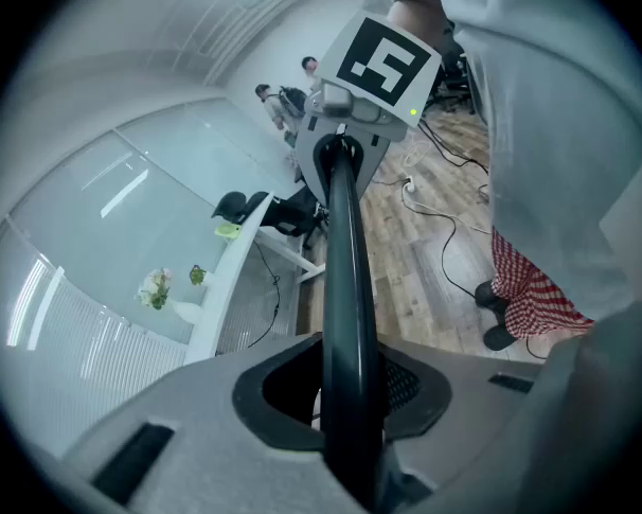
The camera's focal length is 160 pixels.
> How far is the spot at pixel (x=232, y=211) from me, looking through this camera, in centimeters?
106.6cm.
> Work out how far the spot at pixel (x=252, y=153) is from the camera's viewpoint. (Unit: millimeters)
1986mm.
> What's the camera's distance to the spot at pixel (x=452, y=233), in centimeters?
83.4cm.
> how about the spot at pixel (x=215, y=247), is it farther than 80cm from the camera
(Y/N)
Y.
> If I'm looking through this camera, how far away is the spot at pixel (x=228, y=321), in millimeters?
1093mm.
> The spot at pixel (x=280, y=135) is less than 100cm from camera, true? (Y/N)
N.
